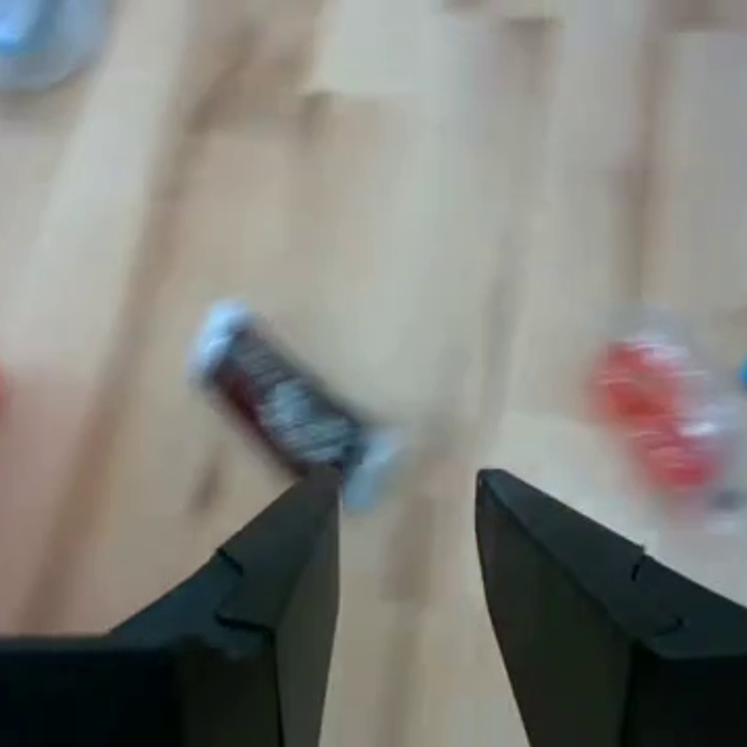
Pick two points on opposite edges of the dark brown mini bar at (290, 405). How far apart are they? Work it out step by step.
Real size ≈ 2.5 cm
Edges: (262, 438), (316, 375)
Apparent size = √((316 - 262)² + (438 - 375)²) = 83 px
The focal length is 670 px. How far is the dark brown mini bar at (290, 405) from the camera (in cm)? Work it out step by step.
Depth = focal length · real size / apparent size = 670 · 2.5 / 83 = 20.2 cm
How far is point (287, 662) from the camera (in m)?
0.061
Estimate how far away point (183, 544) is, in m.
0.208
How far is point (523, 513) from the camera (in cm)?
8.6
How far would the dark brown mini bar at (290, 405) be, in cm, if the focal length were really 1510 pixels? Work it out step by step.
Depth = focal length · real size / apparent size = 1510 · 2.5 / 83 = 45.5 cm
